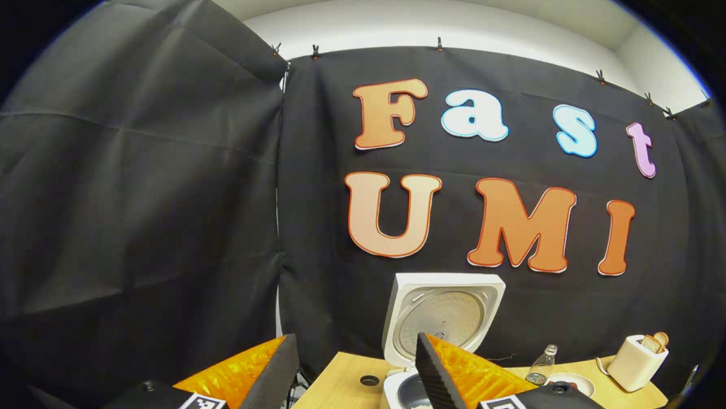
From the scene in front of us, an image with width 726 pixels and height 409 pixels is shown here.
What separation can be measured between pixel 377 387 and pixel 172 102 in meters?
1.034

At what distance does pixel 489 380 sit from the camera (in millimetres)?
77

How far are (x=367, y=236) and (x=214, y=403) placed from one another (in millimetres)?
814

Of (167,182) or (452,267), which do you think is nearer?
(167,182)

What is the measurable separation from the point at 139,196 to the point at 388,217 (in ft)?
2.357

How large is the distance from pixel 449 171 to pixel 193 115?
0.790m

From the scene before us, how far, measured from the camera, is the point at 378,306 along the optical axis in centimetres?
84.4

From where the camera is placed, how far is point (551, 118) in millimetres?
714

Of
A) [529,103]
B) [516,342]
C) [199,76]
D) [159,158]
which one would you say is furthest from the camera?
[529,103]

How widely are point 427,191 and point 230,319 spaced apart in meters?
0.781

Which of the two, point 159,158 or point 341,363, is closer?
point 159,158

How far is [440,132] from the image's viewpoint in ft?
2.696

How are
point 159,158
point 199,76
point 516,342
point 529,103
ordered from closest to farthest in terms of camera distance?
point 159,158 < point 199,76 < point 516,342 < point 529,103

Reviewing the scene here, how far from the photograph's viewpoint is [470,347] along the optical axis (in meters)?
0.442

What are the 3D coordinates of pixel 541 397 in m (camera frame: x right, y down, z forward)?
(0.064, 0.073, 0.049)

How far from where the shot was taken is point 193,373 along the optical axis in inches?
18.65

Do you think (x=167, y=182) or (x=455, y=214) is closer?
(x=167, y=182)

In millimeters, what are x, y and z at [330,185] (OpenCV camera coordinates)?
(-118, -78, 938)

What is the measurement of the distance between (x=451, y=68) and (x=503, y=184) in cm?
54.4

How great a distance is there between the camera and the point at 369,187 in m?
0.868

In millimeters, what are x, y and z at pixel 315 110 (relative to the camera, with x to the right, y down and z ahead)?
(-187, -428, 967)

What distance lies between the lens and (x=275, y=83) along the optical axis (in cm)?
94.2

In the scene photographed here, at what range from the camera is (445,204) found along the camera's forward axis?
78.6cm
